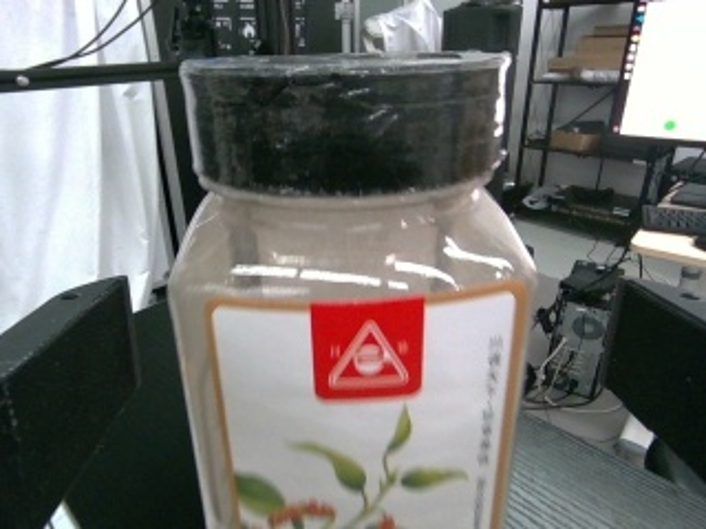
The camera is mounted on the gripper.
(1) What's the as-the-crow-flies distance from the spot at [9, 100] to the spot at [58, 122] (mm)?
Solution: 147
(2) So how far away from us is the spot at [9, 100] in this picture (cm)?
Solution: 143.5
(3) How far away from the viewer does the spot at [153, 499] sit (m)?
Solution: 0.458
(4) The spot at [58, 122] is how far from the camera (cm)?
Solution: 154.2
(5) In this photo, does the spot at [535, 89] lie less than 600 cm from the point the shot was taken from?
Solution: yes
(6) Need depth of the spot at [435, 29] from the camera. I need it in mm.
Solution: 2617
